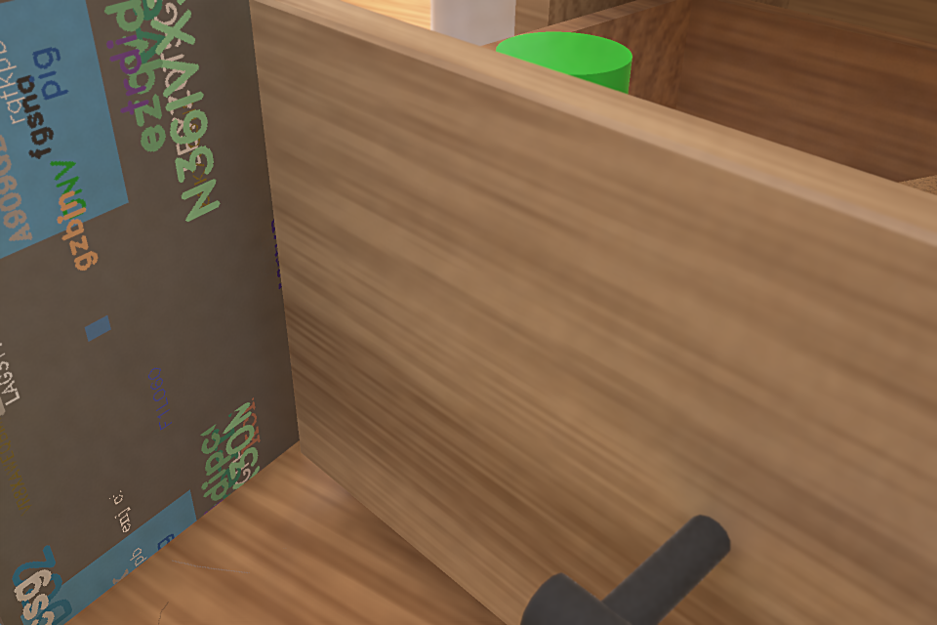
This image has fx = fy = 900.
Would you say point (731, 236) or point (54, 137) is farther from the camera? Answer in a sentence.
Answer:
It would be point (54, 137).
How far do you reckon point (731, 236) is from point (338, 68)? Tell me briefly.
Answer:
~8.7 cm
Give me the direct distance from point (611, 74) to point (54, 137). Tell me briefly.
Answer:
Just about 11.3 cm.
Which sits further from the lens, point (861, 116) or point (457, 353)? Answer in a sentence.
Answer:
Point (861, 116) lies farther out.
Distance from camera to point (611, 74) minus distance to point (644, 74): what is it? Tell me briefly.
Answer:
Estimated -9.4 cm.
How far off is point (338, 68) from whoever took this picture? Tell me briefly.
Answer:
Roughly 17.3 cm from the viewpoint.
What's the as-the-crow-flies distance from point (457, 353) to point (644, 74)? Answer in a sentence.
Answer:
That's roughly 14.4 cm.
